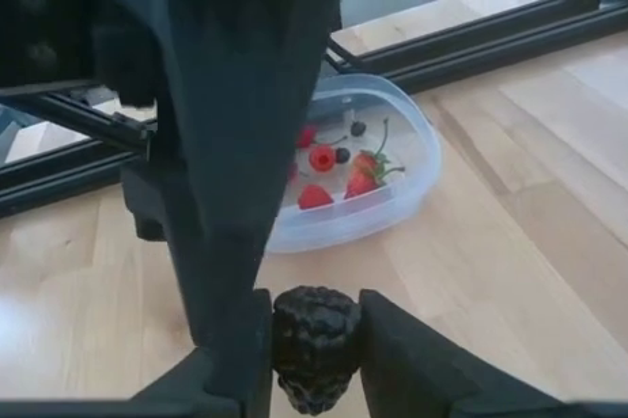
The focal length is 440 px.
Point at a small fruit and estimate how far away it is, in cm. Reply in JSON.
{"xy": [321, 158], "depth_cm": 41.3}
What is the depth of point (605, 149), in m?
0.348
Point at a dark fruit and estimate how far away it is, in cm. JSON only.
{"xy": [318, 314], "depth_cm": 9.2}
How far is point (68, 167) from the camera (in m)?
0.480
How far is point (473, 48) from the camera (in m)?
0.470
